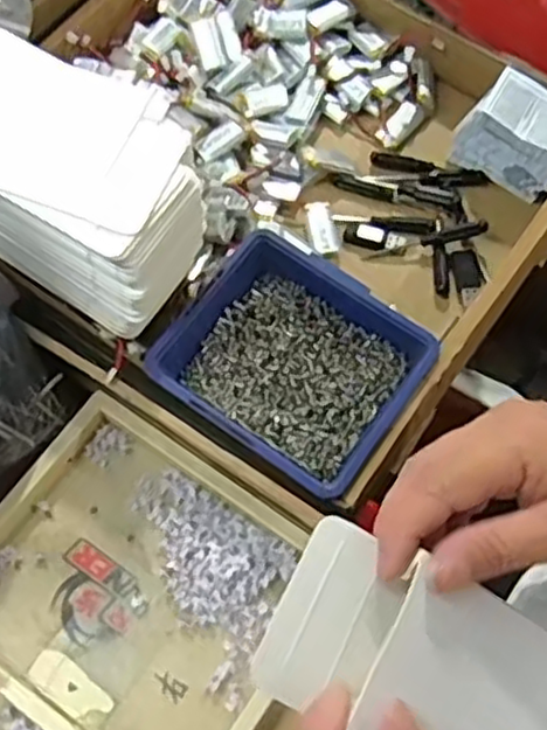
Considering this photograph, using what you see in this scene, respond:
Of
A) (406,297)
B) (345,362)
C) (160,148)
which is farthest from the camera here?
(406,297)

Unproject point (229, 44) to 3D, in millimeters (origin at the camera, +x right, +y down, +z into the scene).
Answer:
(-32, -240, 609)

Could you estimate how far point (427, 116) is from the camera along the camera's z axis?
61.6cm

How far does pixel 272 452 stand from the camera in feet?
1.546

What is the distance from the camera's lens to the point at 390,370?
1.658ft

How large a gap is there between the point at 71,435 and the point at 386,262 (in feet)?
0.807

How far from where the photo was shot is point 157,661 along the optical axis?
0.471 metres

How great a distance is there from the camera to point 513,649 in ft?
1.043

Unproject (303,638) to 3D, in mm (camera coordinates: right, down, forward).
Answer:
(11, 102, 304)

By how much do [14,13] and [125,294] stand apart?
19.4 cm

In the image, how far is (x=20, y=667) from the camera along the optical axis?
1.555 feet

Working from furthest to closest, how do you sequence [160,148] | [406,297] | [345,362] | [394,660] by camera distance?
1. [406,297]
2. [345,362]
3. [160,148]
4. [394,660]

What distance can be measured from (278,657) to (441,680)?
6.1cm

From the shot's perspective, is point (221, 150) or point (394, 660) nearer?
point (394, 660)

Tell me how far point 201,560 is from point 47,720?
0.118m

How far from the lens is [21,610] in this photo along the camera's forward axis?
0.485 m

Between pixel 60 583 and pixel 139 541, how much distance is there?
0.052 metres

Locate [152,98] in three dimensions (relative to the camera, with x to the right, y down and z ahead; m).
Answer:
(-0.069, -0.152, 0.463)

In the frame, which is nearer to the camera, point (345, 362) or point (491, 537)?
point (491, 537)

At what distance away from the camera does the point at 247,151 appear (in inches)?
23.32

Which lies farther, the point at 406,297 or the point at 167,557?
the point at 406,297

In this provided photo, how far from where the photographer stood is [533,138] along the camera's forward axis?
0.548 metres
